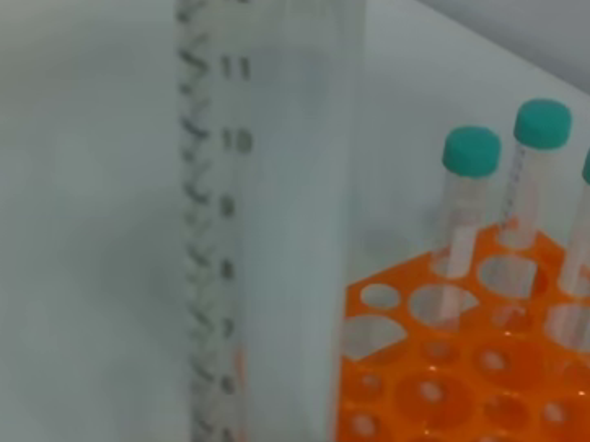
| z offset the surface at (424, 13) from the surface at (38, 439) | 12.3 in |
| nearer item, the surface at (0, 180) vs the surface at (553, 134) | the surface at (553, 134) |
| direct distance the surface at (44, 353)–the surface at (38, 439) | 2.0 in |
